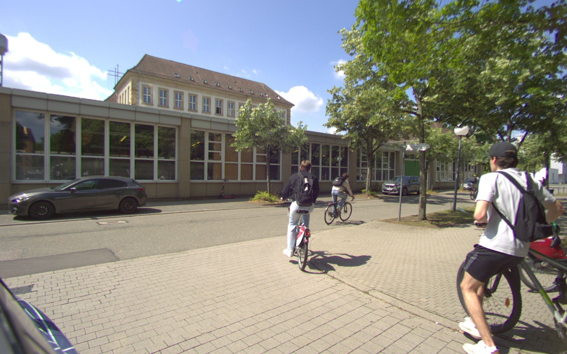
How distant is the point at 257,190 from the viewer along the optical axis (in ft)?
66.7

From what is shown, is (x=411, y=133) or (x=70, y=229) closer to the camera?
(x=70, y=229)

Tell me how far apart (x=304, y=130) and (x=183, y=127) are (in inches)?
280

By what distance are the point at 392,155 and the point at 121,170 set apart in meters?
24.9

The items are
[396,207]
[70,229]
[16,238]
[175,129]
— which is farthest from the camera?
[396,207]

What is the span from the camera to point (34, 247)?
22.5ft

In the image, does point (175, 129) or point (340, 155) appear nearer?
point (175, 129)

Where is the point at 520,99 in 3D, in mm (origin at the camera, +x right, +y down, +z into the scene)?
(10916, -3497, 13855)

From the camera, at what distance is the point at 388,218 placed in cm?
1321

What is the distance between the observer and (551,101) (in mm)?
13885

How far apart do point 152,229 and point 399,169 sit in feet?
88.9

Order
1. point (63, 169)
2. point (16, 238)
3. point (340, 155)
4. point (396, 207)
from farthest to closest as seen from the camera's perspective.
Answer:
point (340, 155) > point (396, 207) > point (63, 169) > point (16, 238)

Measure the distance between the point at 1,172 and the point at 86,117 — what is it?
12.7 ft

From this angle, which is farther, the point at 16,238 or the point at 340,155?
the point at 340,155

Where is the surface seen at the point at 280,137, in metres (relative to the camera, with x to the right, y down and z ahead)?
(-0.17, -2.02, 15.82)

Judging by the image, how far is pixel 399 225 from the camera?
1050 cm

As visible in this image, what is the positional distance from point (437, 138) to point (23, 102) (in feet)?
94.3

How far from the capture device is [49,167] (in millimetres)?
13395

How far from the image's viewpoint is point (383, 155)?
98.9 ft

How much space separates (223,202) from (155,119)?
247 inches

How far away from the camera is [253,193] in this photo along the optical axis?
792 inches

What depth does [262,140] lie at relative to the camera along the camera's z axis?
14.6 m

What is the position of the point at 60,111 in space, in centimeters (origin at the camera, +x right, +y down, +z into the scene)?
(-999, -287, 1316)
